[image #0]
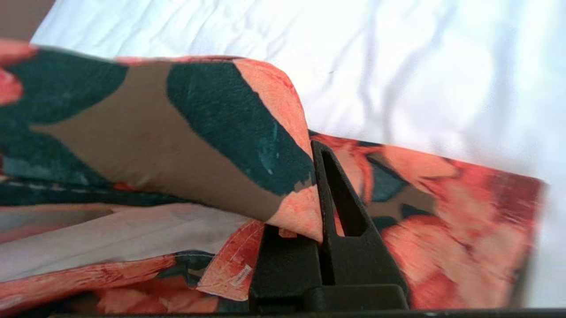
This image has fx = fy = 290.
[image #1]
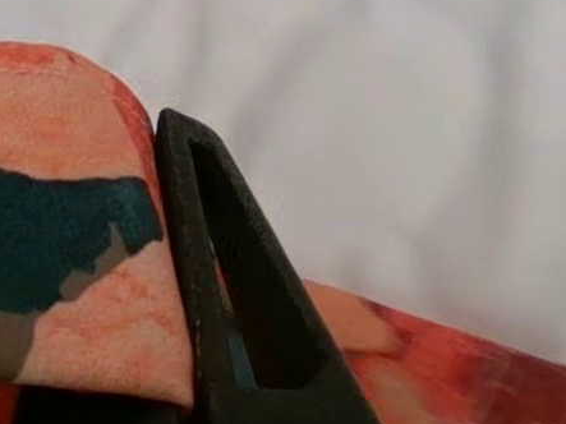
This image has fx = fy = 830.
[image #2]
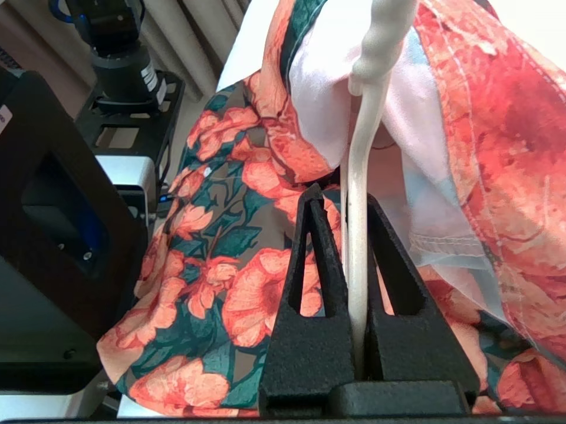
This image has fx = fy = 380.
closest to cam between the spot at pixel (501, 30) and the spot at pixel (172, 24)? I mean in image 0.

Looking at the spot at pixel (501, 30) and the spot at pixel (172, 24), the camera sits closer to the spot at pixel (501, 30).

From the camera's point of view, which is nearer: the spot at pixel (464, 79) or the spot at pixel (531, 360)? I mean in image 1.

Depth-wise, of the spot at pixel (464, 79) and the spot at pixel (531, 360), the nearer is the spot at pixel (531, 360).

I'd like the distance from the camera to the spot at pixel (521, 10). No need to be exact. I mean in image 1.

The distance between the lens and the spot at pixel (521, 10) is 10in.

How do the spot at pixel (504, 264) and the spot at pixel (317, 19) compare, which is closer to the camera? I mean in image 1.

Of the spot at pixel (504, 264) and the spot at pixel (317, 19), the camera is closer to the spot at pixel (504, 264).

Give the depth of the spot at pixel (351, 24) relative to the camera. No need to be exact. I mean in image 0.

In camera coordinates, the spot at pixel (351, 24) has a depth of 10in.

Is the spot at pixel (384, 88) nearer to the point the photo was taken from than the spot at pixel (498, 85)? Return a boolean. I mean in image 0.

false

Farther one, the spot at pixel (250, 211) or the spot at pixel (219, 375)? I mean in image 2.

In terms of distance to the camera, between the spot at pixel (250, 211) and the spot at pixel (219, 375) the larger belongs to the spot at pixel (250, 211).

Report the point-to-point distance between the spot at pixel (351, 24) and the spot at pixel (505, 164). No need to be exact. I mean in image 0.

The 3D distance between the spot at pixel (351, 24) and the spot at pixel (505, 164) comes to 7in.

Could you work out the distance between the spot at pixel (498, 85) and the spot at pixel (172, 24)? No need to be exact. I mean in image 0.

The actual distance between the spot at pixel (498, 85) and the spot at pixel (172, 24) is close to 14in.

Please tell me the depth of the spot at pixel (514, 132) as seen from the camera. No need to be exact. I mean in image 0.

The camera sees the spot at pixel (514, 132) at a depth of 7in.

